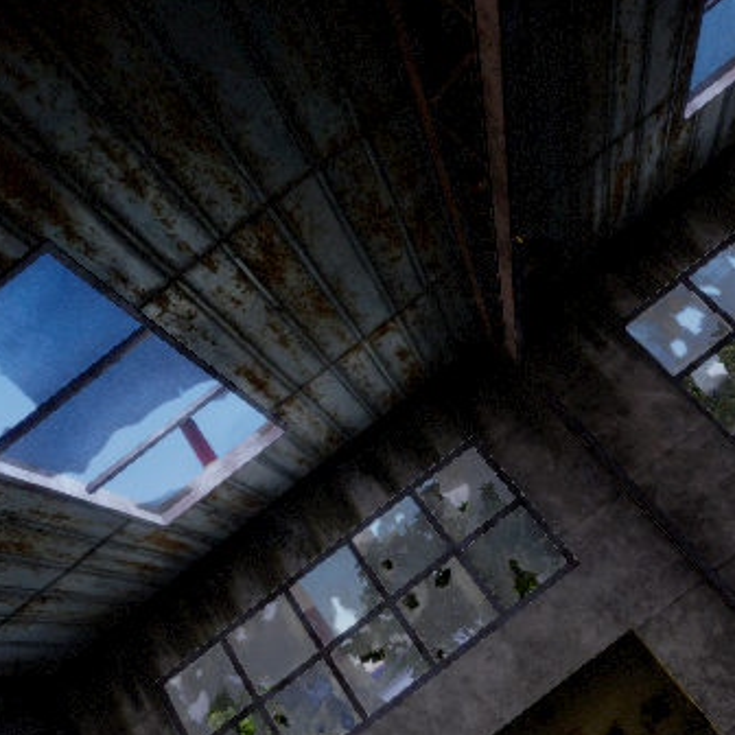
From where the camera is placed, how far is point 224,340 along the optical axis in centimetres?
659

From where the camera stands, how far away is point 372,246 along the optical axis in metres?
6.88

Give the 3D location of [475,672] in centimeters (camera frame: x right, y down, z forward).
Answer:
(132, 377, 879)

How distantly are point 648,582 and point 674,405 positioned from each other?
2253mm

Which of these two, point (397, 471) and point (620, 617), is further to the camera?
point (397, 471)

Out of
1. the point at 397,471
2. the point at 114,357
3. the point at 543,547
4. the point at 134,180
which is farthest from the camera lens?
the point at 543,547

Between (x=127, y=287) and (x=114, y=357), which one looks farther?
(x=114, y=357)

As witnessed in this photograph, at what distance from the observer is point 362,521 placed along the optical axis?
31.7 ft

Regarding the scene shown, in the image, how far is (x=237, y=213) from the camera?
550 centimetres

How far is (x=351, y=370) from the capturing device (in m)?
8.48

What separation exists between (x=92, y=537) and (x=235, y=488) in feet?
6.10

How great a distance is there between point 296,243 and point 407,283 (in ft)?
6.29

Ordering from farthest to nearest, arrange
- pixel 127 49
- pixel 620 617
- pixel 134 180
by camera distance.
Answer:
pixel 620 617
pixel 134 180
pixel 127 49

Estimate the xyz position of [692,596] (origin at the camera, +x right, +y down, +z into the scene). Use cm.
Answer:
(385, 271, 855)

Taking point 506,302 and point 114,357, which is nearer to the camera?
point 114,357

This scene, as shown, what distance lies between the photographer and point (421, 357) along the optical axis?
9330mm

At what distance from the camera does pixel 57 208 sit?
4533mm

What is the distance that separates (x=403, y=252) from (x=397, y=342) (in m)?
1.62

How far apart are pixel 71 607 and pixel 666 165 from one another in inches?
377

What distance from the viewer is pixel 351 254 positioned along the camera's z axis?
22.2ft

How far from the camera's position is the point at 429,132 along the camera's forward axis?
5.99 metres

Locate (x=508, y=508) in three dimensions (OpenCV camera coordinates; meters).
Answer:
(1.84, 1.85, 9.33)

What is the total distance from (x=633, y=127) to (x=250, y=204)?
4.98 m
